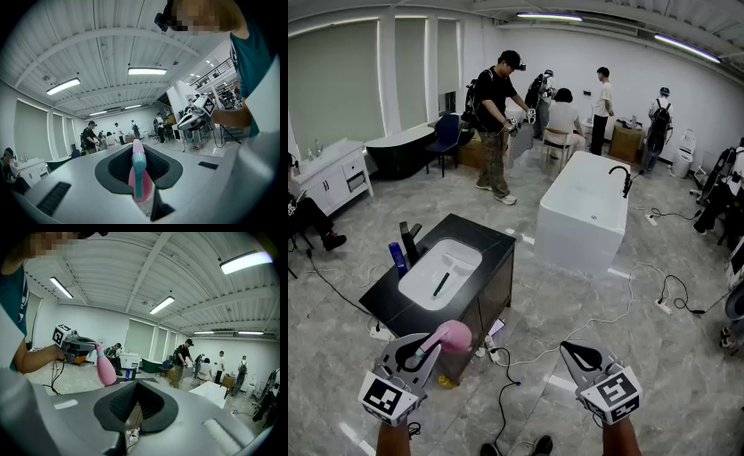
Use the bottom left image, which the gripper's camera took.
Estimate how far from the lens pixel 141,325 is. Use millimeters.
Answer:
roughly 3974 mm
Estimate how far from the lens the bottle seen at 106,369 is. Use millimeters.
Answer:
roughly 289 mm
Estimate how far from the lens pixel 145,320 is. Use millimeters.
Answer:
roughly 3951 mm
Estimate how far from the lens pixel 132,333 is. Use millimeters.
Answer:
roughly 3828 mm
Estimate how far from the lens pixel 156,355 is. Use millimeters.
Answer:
roughly 4425 mm
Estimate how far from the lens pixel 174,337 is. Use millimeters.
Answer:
roughly 4849 mm
